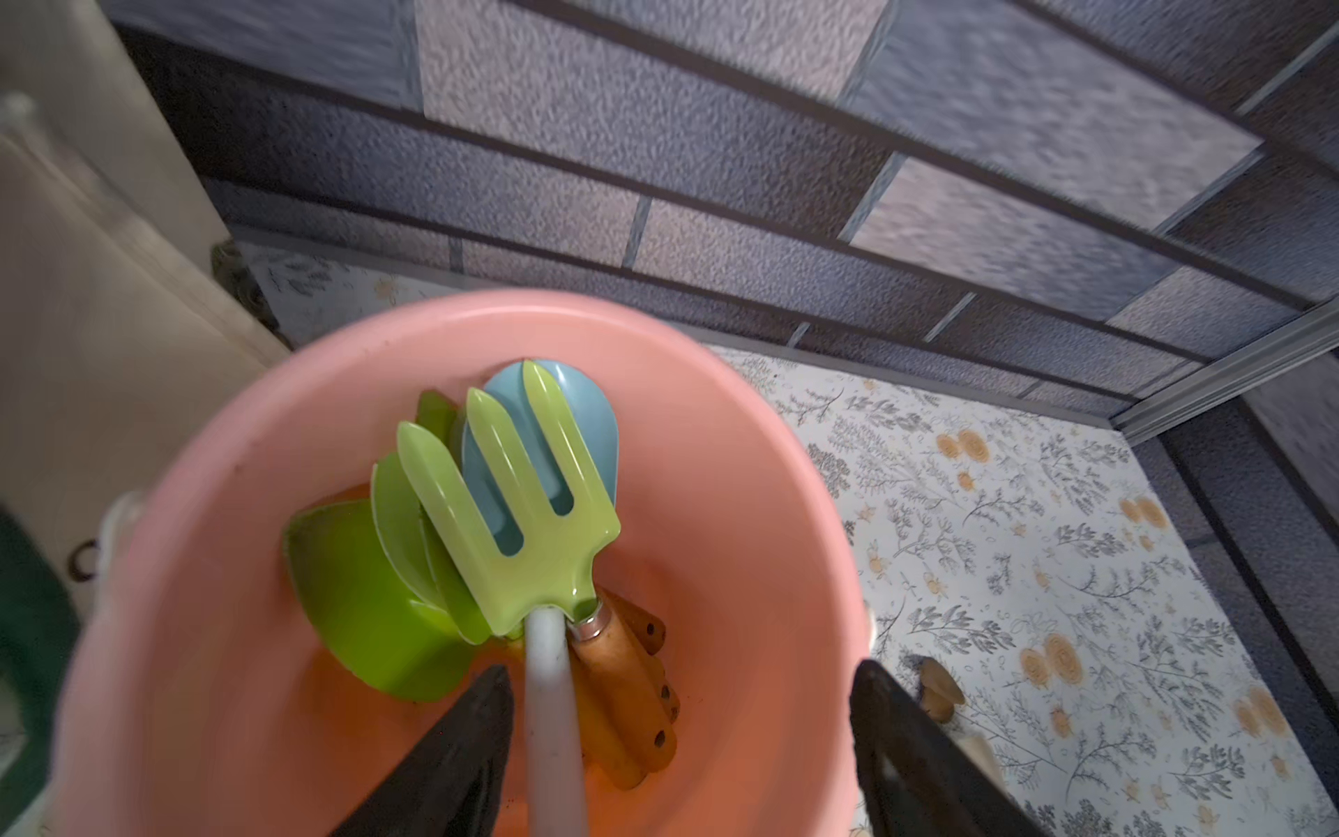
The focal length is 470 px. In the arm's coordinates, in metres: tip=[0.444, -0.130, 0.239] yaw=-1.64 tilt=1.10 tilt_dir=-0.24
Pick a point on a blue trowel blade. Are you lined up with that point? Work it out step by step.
Blue trowel blade: pixel (602, 420)
Going straight down, the gripper lands at: (551, 734)
Error right in the picture: about -0.010 m (measured parallel to the ground, though from here the point appears right of the landing spot)
Error up in the picture: about 0.105 m
Picture right, in the arm's axes = (cos(yaw), sin(yaw)) = (cos(-1.64), sin(-1.64)) = (-0.069, -0.998)
Picture up, in the arm's axes = (-sin(yaw), cos(yaw)) = (0.998, -0.069)
Move = error right * picture right + error up * picture up = -0.010 * (-0.069, -0.998) + 0.105 * (0.998, -0.069) = (0.105, 0.003) m
Goal = tip + move = (0.444, -0.130) + (0.105, 0.003) = (0.549, -0.127) m
Length of the move = sqrt(0.105^2 + 0.003^2) = 0.105 m
Lined up (within 0.02 m)? 0.105 >= 0.02, so no
